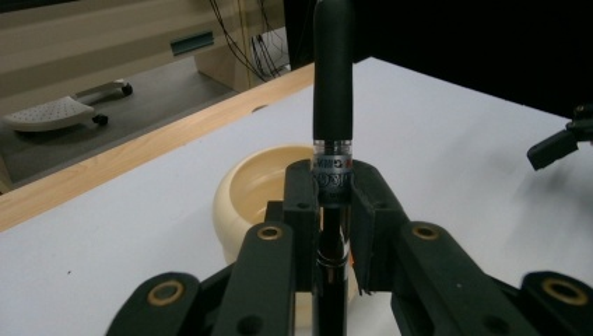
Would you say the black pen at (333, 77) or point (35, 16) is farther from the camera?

point (35, 16)

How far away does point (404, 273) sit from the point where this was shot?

7.0 centimeters

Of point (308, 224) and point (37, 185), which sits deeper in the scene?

point (37, 185)

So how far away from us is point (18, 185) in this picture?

125.2 centimeters

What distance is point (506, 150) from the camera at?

36.6 centimeters

